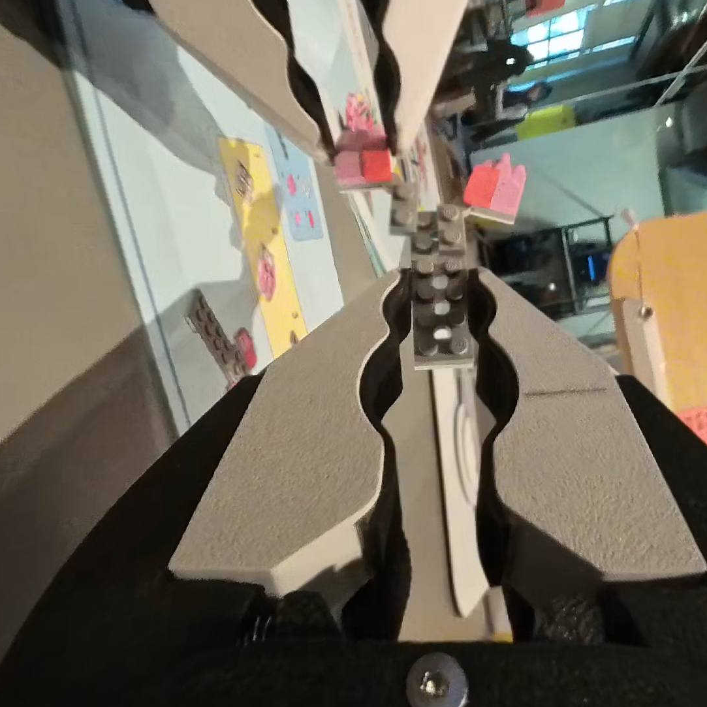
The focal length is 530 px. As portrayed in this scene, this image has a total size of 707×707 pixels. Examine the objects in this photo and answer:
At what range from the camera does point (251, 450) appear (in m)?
0.09

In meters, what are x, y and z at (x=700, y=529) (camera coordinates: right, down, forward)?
(0.046, 0.023, 0.063)

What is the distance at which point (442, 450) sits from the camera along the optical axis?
38.2cm

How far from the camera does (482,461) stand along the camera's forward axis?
0.272 ft

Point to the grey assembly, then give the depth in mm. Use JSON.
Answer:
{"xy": [442, 323], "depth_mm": 140}

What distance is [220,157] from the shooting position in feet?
0.58

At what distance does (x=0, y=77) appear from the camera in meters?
0.12

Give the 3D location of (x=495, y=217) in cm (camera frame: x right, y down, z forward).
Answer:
(4.3, -4.1, 14.8)

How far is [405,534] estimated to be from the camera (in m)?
0.29

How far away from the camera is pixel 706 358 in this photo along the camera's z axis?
376mm

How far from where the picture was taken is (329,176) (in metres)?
0.27
